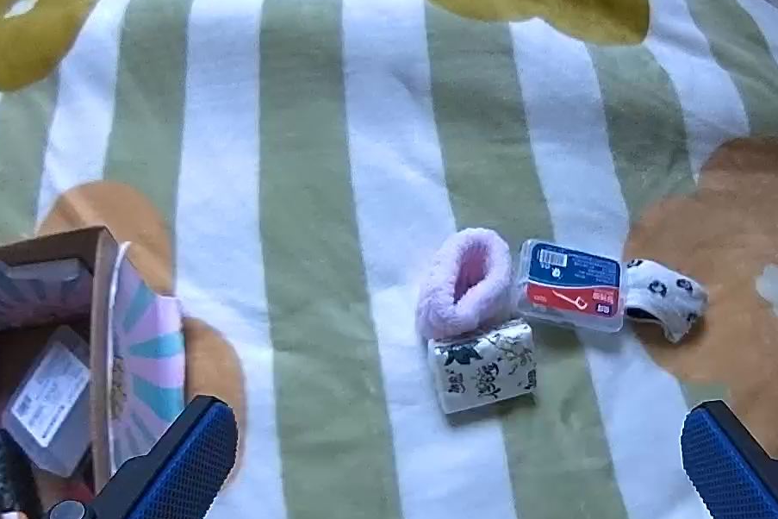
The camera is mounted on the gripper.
Query: Distance of the patterned tissue pack at (482, 367) from the lens? (Unit: inches)
Result: 12.4 in
Query: Give your best guess for how wide the patterned tissue pack at (482, 367) is. (Unit: inches)
Result: 2.5 in
Query: Farther one, the pink fluffy sock at (463, 278) or the striped blanket at (323, 138)?
Result: the striped blanket
